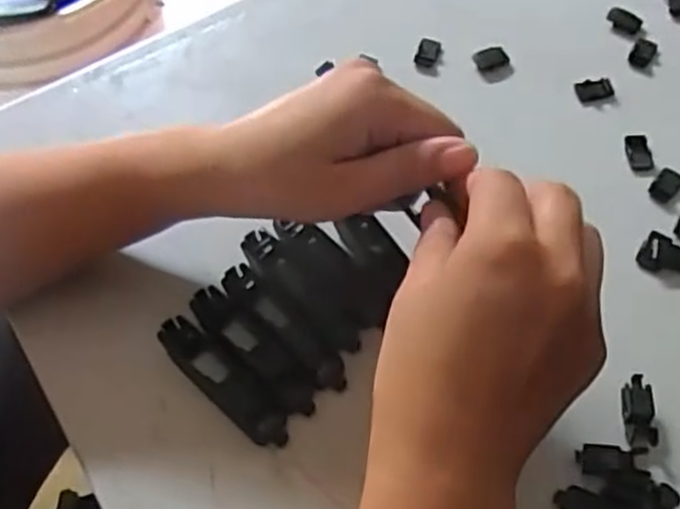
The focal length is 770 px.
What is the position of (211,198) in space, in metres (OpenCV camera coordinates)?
(-0.054, -0.023, 0.325)

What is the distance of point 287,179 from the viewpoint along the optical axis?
1.019ft

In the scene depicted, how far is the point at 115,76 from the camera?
45.0 cm

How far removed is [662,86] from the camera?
1.441ft

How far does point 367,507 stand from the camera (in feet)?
0.808

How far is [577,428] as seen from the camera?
1.086 ft

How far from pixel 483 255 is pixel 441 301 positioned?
0.022 m

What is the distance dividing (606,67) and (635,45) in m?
0.026

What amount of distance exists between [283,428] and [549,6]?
0.302 metres

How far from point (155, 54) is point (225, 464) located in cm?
24.7

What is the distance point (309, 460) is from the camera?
1.094 feet

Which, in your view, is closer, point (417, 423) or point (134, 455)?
point (417, 423)

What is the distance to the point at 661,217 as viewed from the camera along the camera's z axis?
392 mm

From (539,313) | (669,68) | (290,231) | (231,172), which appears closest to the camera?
(539,313)

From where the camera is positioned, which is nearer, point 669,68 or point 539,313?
point 539,313

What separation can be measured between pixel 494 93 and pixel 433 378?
23.8 cm

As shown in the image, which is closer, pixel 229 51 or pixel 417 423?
pixel 417 423

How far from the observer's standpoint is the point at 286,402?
0.342 meters

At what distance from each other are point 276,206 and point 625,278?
176mm

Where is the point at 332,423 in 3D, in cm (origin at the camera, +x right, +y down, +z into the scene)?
(-0.3, 7.5, 34.2)

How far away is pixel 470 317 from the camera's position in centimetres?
25.1

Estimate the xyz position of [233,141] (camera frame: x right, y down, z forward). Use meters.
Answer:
(-0.044, -0.047, 0.319)

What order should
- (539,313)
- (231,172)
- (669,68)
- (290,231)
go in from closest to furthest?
(539,313)
(231,172)
(290,231)
(669,68)
